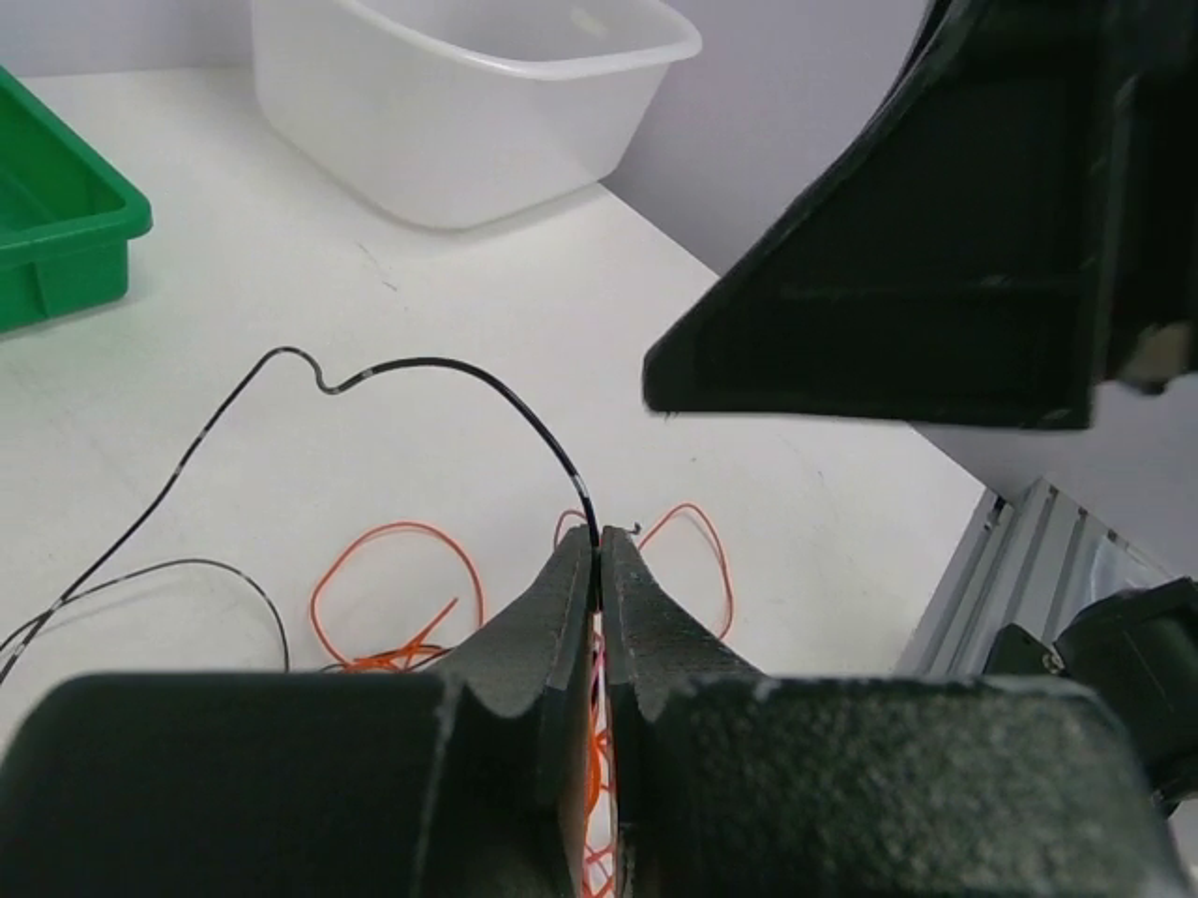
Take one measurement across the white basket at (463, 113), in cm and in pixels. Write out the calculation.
Actual span ~ 31.1 cm
Edge pixels: (264, 114), (642, 114)
Apparent span = 642 - 264 = 378 px
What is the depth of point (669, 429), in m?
0.51
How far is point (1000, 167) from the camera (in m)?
0.11
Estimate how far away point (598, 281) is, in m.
0.60
